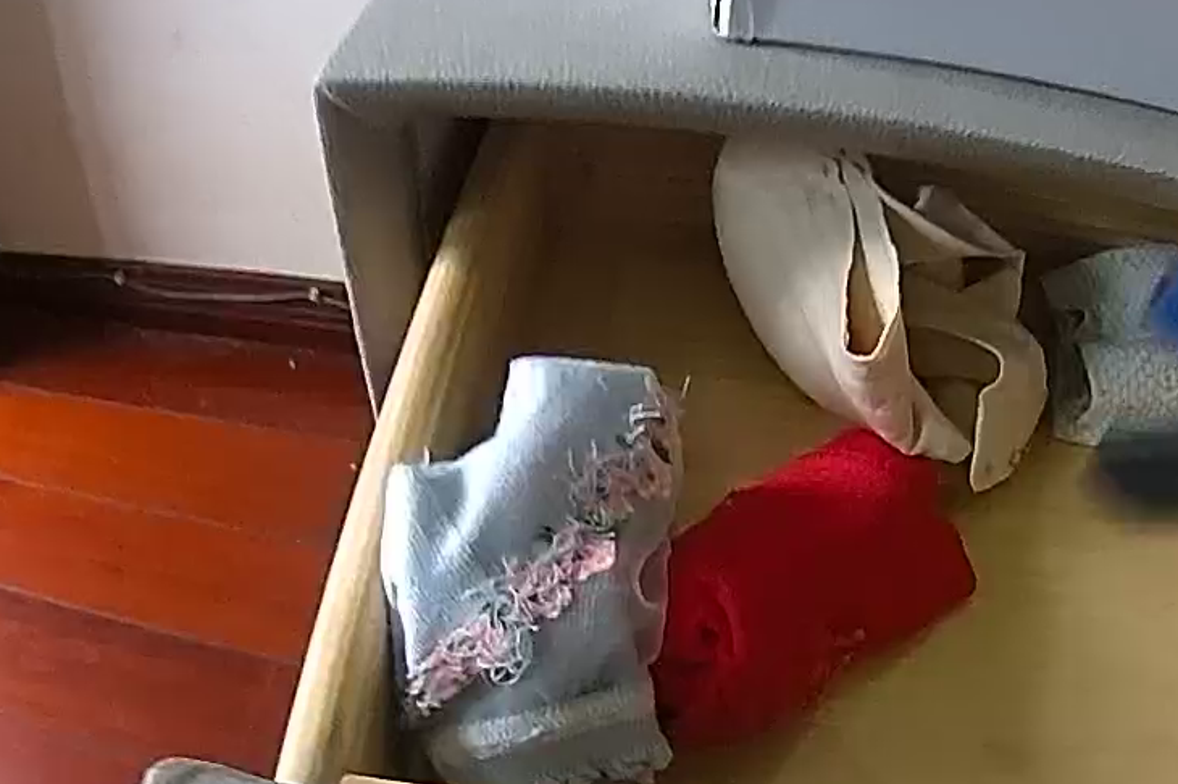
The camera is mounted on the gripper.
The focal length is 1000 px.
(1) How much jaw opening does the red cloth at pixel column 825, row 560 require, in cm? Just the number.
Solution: 5.4
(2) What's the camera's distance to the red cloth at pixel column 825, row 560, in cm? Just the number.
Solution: 25.4
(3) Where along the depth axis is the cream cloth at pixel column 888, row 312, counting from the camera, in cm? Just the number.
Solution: 27.2
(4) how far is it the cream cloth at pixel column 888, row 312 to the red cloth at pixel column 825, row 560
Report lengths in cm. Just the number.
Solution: 7.5
